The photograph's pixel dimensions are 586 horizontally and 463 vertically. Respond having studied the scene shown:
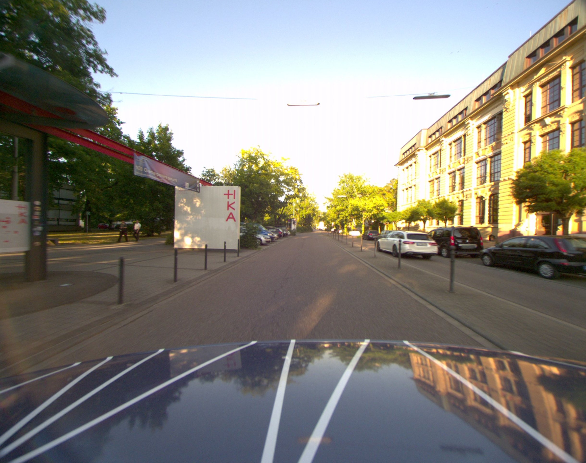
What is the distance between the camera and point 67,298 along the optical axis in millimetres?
4947

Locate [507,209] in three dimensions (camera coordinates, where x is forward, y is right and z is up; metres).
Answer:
(22.61, 22.16, 2.24)

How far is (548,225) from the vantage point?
63.0 ft

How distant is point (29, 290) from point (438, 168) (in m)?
44.9

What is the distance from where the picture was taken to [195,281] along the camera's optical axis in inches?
268

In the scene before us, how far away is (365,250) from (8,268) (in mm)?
16366

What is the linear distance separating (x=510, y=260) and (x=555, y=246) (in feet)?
5.36

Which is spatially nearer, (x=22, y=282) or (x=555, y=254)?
(x=22, y=282)

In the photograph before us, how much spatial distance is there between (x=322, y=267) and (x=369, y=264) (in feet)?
6.90

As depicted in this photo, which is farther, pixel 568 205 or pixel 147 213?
pixel 147 213

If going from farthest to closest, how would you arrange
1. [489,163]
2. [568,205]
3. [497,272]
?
[489,163] > [568,205] > [497,272]

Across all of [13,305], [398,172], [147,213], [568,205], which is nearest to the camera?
[13,305]

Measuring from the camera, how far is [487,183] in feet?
85.3

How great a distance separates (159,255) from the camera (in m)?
11.4

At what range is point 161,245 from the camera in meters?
16.2

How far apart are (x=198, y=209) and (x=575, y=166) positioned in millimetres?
21455

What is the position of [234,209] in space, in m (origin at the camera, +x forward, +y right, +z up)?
(13.06, -3.52, 1.29)

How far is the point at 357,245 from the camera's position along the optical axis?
64.6 feet

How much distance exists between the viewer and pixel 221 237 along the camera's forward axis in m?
13.2

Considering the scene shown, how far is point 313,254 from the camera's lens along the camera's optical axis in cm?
1284

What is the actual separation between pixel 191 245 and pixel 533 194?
21.2 metres

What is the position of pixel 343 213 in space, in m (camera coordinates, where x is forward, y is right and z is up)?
(51.76, 11.73, 4.17)

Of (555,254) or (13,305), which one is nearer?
(13,305)
